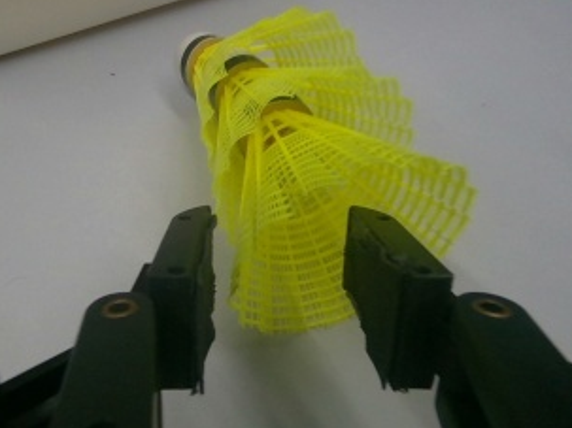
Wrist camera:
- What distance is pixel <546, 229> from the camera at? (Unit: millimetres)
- About 156 mm
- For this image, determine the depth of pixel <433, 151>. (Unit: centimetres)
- About 17.5 cm
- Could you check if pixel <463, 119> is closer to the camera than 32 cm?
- Yes
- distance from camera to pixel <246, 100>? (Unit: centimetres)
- About 10.3 cm
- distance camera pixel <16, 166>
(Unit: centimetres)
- About 15.3 cm
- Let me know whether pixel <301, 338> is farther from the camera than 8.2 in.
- No
